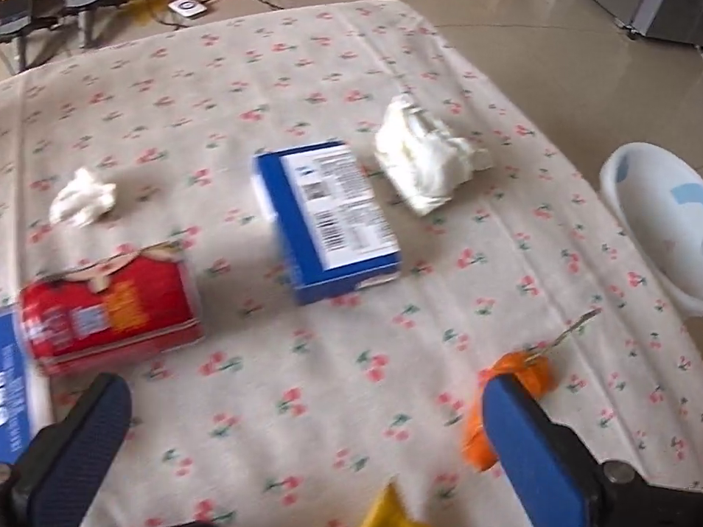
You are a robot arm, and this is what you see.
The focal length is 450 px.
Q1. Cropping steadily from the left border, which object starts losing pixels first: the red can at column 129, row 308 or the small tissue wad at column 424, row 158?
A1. The red can.

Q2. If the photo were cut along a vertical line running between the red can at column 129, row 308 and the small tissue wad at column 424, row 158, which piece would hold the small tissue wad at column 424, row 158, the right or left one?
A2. Right.

